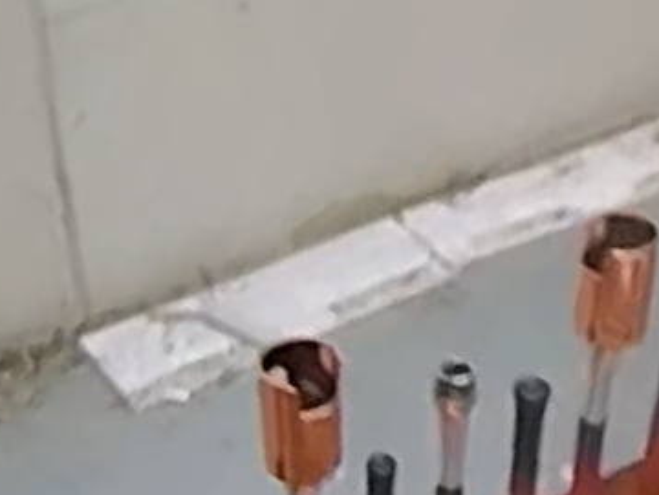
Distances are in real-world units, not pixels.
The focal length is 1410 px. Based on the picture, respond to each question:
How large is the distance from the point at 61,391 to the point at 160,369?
0.259 feet

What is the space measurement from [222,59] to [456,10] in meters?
0.235

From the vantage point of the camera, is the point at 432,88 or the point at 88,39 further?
the point at 432,88

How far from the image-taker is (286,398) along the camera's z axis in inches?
28.12

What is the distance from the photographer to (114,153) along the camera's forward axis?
1074 millimetres

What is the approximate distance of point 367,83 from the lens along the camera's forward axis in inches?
46.57

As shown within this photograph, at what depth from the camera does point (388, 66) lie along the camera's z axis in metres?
1.191

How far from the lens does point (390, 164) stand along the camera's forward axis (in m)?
1.237

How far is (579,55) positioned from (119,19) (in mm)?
472

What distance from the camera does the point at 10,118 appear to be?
1.014 metres

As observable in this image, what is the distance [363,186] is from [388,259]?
0.077 meters

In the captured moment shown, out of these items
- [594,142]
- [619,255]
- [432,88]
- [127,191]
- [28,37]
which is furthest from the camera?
[594,142]

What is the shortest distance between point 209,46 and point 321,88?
0.388 feet

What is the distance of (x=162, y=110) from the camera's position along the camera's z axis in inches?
42.44

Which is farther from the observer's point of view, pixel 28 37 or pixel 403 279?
pixel 403 279

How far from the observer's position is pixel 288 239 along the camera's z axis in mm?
1211

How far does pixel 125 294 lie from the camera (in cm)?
114.2

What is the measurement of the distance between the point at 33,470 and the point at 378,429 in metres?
0.287

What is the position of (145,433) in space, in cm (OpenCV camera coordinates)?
(-13.6, 13.7, 103.4)

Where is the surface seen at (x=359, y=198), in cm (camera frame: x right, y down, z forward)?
(2.6, -4.2, 123.8)

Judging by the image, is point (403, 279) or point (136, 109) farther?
point (403, 279)

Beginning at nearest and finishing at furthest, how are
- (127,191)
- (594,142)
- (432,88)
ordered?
(127,191) → (432,88) → (594,142)

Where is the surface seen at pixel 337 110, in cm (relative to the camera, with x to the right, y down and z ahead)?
(0.6, -11.2, 117.5)
